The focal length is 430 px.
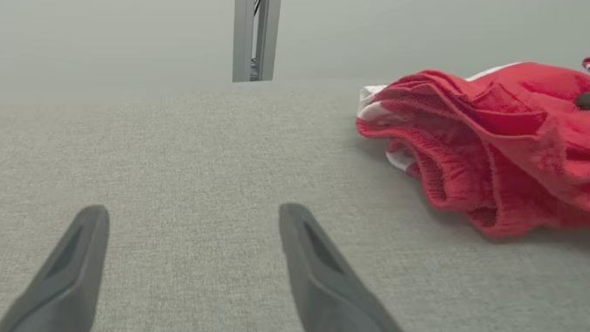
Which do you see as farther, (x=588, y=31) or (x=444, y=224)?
(x=588, y=31)

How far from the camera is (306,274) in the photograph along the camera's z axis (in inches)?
3.43

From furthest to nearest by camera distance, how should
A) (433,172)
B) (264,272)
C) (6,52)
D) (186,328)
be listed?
1. (6,52)
2. (433,172)
3. (264,272)
4. (186,328)

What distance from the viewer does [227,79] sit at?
2.407 ft

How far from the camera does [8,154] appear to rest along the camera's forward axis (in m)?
0.28

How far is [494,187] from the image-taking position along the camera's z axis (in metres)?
0.24

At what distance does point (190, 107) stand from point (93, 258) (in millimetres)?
310

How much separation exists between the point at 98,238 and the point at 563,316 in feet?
0.71

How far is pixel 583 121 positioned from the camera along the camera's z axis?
0.26 meters

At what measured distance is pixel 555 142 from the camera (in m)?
0.21

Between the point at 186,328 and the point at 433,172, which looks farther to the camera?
the point at 433,172

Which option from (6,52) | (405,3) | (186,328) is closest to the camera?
(186,328)

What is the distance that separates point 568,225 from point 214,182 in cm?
19.7

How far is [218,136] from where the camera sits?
0.32 m

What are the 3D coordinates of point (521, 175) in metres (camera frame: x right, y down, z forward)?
(0.110, 0.005, 0.239)

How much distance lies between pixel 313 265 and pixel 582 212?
0.741 feet

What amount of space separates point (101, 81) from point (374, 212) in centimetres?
57.0

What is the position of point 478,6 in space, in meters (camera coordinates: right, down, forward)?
(0.288, -0.255, 0.767)

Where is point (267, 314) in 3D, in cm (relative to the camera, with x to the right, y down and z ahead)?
(-1.2, 6.7, 19.3)

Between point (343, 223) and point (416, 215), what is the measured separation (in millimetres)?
44

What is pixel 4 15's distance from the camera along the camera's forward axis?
1.884 feet

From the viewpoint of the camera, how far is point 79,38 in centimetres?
62.4
